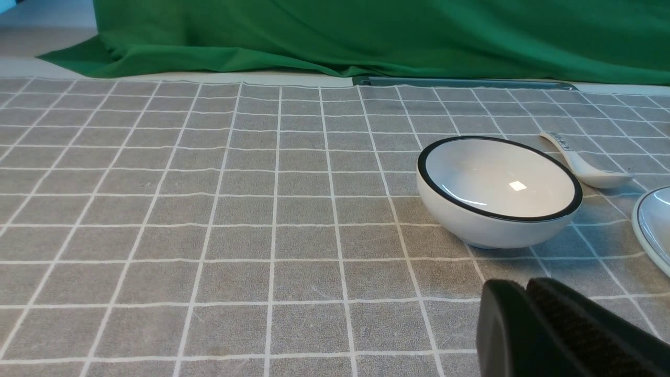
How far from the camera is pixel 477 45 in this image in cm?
62.0

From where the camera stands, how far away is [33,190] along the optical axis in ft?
1.24

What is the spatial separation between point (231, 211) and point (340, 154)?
13.2cm

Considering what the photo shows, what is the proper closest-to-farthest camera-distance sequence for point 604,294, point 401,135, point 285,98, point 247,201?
point 604,294 → point 247,201 → point 401,135 → point 285,98

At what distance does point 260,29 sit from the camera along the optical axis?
603 millimetres

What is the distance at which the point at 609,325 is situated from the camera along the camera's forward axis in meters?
0.10

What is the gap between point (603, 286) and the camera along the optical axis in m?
0.33

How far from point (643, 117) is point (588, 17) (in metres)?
0.15

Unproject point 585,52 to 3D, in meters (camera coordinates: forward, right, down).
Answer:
(0.640, 0.335, -0.191)

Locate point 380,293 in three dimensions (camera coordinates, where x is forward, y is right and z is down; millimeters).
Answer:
(310, 29, 65)

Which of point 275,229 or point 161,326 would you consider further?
point 275,229

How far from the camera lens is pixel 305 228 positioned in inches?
14.22

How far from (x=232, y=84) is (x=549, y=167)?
0.38 meters

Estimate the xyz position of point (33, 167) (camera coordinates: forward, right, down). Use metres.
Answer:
(0.405, -0.258, -0.023)

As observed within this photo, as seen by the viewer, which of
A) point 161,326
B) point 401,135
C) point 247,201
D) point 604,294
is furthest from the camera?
point 401,135

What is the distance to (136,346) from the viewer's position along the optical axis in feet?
0.87

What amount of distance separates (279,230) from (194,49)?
33.8cm

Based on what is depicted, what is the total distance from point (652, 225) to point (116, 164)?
0.44 m

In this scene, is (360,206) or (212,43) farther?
(212,43)

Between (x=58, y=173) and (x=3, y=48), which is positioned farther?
(x=3, y=48)

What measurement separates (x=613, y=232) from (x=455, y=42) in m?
0.34

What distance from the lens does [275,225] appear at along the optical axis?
14.18 inches

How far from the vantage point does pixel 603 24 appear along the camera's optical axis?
0.62 m
